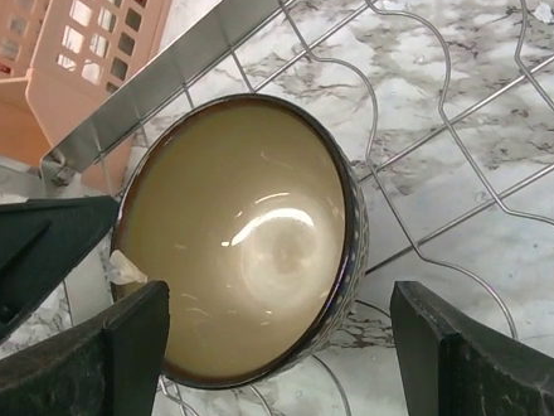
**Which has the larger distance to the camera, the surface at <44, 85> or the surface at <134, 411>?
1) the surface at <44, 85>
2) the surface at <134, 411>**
1)

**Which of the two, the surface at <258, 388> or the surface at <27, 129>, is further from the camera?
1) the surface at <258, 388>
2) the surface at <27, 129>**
2)

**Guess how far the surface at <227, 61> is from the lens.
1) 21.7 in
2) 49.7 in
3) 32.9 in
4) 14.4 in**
4)

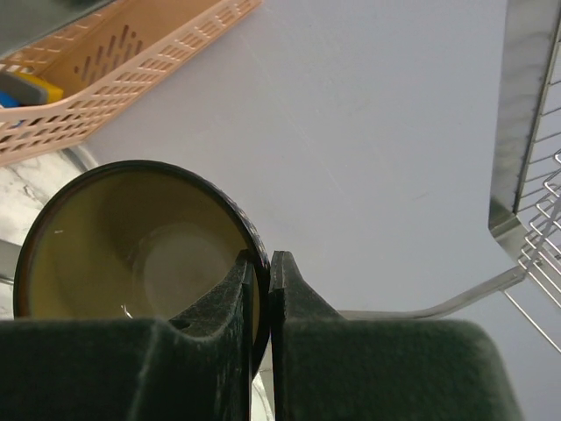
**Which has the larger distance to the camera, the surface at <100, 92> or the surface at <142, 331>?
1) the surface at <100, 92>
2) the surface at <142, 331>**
1)

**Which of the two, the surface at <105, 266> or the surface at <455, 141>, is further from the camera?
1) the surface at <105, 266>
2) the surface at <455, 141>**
2)

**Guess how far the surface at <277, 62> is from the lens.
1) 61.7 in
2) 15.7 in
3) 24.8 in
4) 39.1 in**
2)

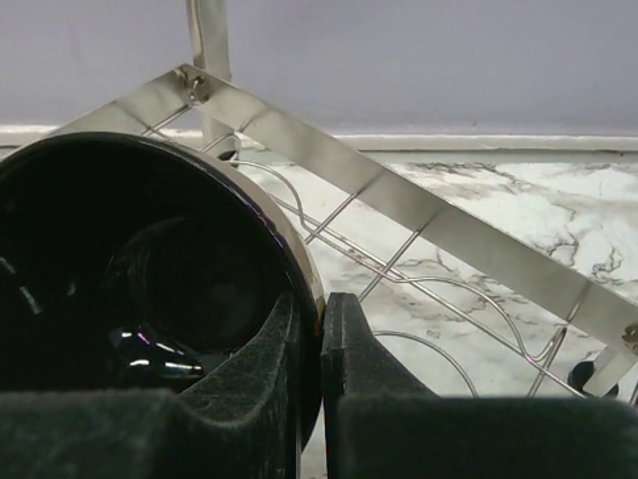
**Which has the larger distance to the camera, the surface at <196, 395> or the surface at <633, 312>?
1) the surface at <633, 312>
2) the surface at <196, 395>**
1)

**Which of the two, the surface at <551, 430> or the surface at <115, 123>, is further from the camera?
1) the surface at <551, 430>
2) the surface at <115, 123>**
2)

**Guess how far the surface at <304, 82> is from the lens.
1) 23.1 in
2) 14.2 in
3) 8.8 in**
2)

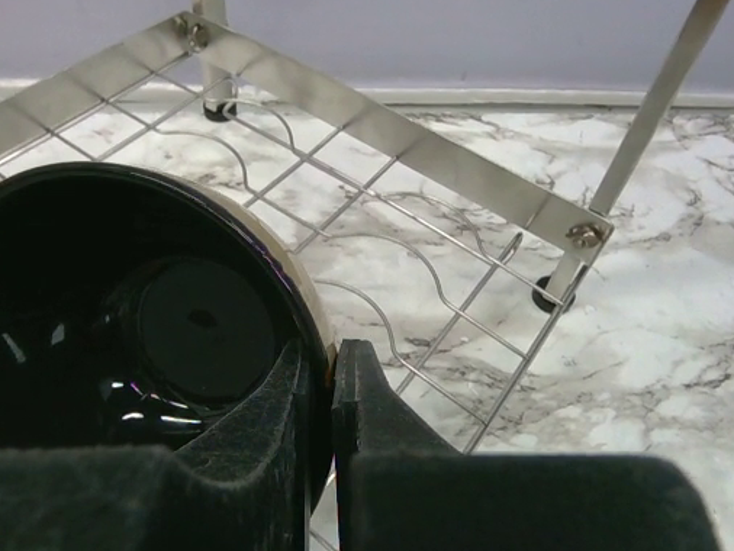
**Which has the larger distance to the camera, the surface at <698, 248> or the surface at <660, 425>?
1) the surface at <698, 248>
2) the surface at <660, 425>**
1)

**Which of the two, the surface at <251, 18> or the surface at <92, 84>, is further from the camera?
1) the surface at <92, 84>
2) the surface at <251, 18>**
2)

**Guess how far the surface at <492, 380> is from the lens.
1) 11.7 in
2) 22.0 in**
1)

